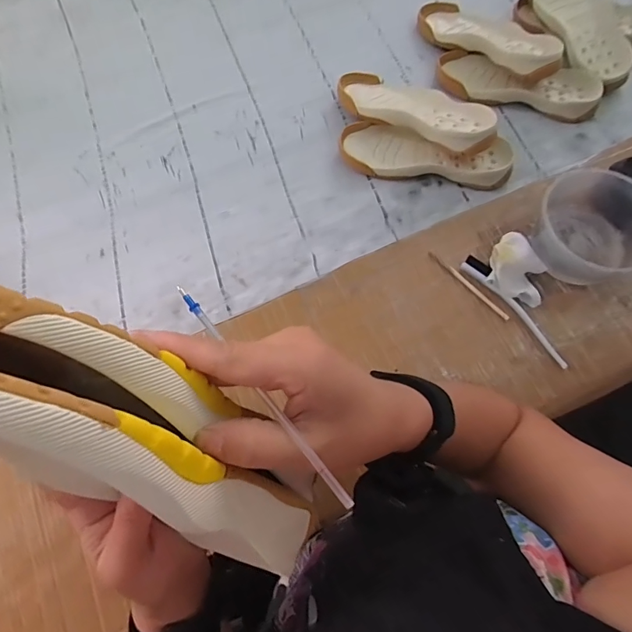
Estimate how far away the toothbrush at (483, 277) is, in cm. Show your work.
Edges: (462, 262), (567, 365)
True size across the view ≈ 17.6 cm
Size in pixels = √((567 − 462)² + (365 − 262)²) = 147 px
Focal length ≈ 430 px
Distance from the camera = focal length × true size ÷ size in pixels = 430 × 17.6 ÷ 147 = 51.5 cm
